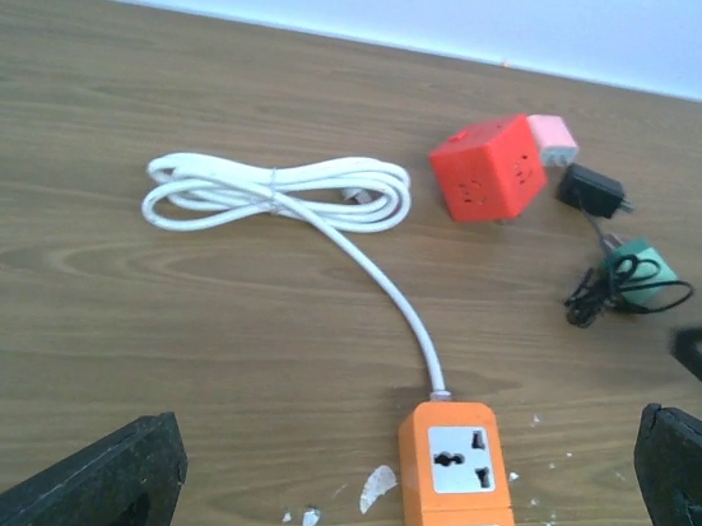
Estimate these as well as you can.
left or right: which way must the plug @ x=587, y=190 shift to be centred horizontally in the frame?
Left.
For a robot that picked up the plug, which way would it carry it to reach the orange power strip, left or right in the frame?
Left.
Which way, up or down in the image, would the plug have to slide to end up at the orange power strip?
Down.
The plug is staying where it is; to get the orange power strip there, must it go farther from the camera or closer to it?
Farther.
